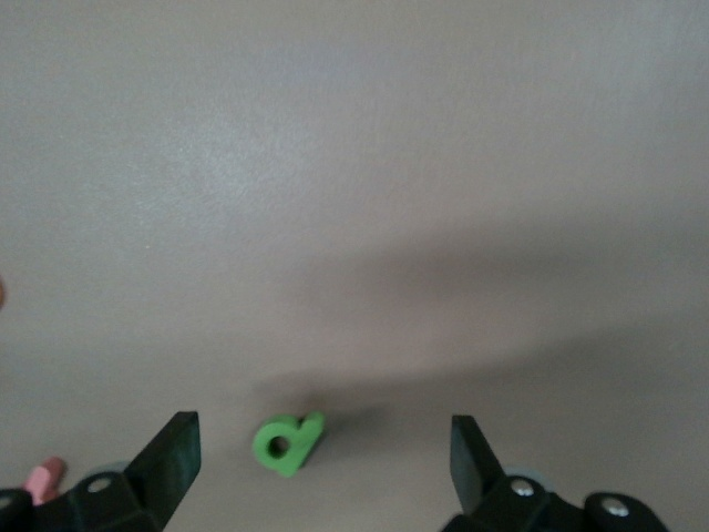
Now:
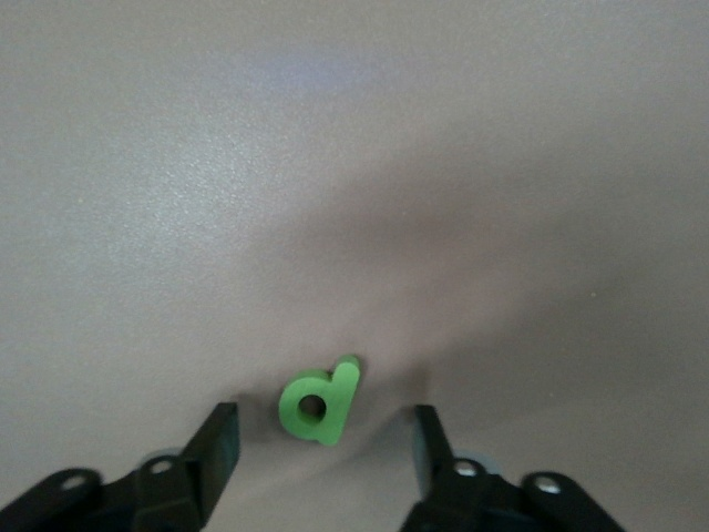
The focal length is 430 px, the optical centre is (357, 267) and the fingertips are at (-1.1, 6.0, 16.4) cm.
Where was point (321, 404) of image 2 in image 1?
[287, 444]
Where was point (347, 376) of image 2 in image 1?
[311, 429]
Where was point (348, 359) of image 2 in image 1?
[316, 415]
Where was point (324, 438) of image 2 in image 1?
[283, 470]
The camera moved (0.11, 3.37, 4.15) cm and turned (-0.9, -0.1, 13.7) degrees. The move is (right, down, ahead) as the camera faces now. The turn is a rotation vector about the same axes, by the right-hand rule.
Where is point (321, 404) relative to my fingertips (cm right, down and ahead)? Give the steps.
Same point in image 1: (287, 444)
Lens distortion: small
With the camera's turn undone = (287, 444) rotated by (0.9, 0.1, -13.7) degrees = (331, 448)
Shift in y = 448 - 404 = 44 px
Pixels from centre = 448 - 267 = 181 px
Depth = (focal length * move down - pixels from centre * move ahead) / shift = (430 * 3.37 - 181 * 4.15) / 44 = (1449.1 - 751.15) / 44 = 697.95 / 44 = 15.9 cm
Right of the camera = (x - centre x) * depth / focal length = (321 - 357) * 15.9 / 430 = -1.3 cm
Down from the camera = (y - centre y) * depth / focal length = (404 - 267) * 15.9 / 430 = 5.1 cm
From the fingertips = (right, down, depth) - fingertips = (-1.3, 5.1, 15.9) - (-1.1, 6.0, 16.4) = (-0.2, -0.9, -0.5) cm
Between the fingers? yes
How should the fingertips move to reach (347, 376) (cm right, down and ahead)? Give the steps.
Same point in image 1: (311, 429)
Lens distortion: small
With the camera's turn undone = (311, 429) rotated by (0.9, 0.1, -13.7) degrees = (351, 428)
Shift in y = 428 - 376 = 52 px
Pixels from centre = 428 - 267 = 161 px
Depth = (focal length * move down - pixels from centre * move ahead) / shift = (430 * 3.37 - 161 * 4.15) / 52 = (1449.1 - 668.15) / 52 = 780.95 / 52 = 15.0 cm
Right of the camera = (x - centre x) * depth / focal length = (347 - 357) * 15.0 / 430 = -0.3 cm
Down from the camera = (y - centre y) * depth / focal length = (376 - 267) * 15.0 / 430 = 3.8 cm
From the fingertips = (right, down, depth) - fingertips = (-0.3, 3.8, 15.0) - (-1.1, 6.0, 16.4) = (0.8, -2.2, -1.4) cm
Between the fingers? no
